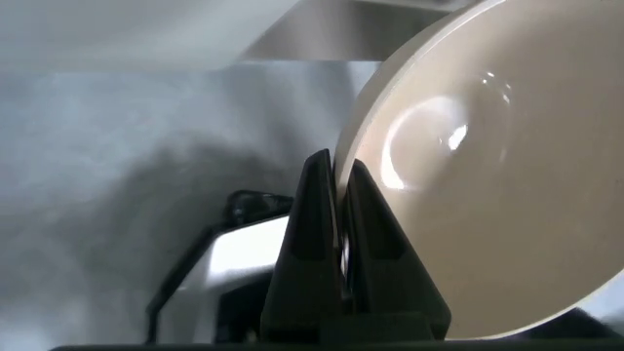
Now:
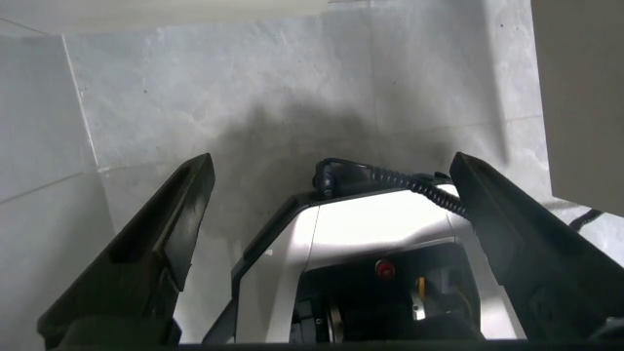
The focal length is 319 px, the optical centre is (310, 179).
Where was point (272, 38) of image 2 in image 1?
[176, 86]
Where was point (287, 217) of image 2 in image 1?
[203, 245]
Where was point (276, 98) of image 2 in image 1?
[181, 140]
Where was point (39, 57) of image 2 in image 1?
out of view
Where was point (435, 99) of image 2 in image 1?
[319, 139]
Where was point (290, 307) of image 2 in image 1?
[209, 331]
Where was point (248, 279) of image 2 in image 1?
[166, 311]
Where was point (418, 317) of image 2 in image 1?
hidden
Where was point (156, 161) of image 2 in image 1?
[47, 206]
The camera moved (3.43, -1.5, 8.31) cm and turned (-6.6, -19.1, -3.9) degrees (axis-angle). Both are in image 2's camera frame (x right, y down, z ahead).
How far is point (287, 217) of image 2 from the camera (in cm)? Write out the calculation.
Match in image 1: (203, 245)
Lens distortion: small
Without the rotation = (203, 245) rotated by (6.6, 19.1, 3.9) degrees = (311, 201)
Parallax in x = 311 - 287 = 24 px
Pixels from centre = 311 - 310 = 1 px
Depth = (focal length * move right - pixels from centre * move ahead) / parallax = (319 * 3.43 - 1 * 8.31) / 24 = (1094.17 - 8.31) / 24 = 1085.86 / 24 = 45.2 cm
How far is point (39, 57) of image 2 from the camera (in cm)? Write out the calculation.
Match in image 1: out of view, so can't triangulate
Depth by eye ~ 45.3 cm
